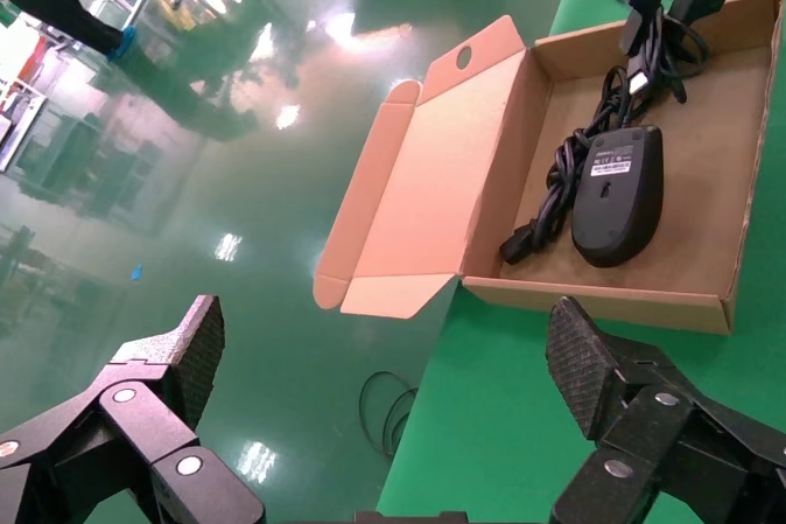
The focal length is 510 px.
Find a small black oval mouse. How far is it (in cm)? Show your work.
Position in the image: (618, 194)
Edge pixels: (616, 130), (616, 264)
Apparent span = 264 - 130 = 134 px
Real span ~ 10.0 cm
Distance = focal length * real span / apparent span = 510 * 10.0 / 134 = 38.1 cm
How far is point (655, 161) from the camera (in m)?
0.363
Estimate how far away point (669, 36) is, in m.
0.388
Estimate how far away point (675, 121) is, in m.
0.403
